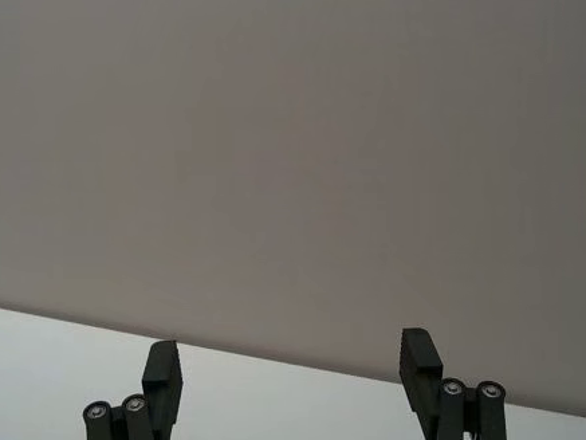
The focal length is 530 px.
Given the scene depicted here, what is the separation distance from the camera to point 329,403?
0.419 meters

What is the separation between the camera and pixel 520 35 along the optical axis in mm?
373

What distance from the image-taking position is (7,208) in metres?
0.495

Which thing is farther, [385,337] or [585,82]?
[385,337]

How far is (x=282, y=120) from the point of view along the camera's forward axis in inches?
16.63

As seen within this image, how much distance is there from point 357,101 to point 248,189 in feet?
0.381

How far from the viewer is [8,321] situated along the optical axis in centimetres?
49.3

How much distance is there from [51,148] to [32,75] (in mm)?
64

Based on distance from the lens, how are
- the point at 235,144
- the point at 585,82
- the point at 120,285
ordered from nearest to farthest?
the point at 585,82 < the point at 235,144 < the point at 120,285

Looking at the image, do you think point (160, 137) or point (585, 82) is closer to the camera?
point (585, 82)

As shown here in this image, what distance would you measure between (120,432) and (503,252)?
14.27 inches

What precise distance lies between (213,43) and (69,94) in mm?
139

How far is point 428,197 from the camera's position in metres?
0.423

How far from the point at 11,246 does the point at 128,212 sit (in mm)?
135

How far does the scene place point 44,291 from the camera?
1.694 ft

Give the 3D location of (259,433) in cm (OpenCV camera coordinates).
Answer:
(-2.5, 15.7, 38.6)

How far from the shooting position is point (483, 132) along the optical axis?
399 millimetres

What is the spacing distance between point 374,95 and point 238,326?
9.53 inches

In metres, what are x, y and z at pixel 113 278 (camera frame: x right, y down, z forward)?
(-0.172, 0.056, 0.499)

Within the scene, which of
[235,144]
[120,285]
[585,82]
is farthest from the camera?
[120,285]

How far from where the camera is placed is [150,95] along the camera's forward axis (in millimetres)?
434

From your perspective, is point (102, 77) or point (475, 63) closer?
point (475, 63)

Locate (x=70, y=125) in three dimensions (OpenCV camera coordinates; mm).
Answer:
(-196, -83, 456)
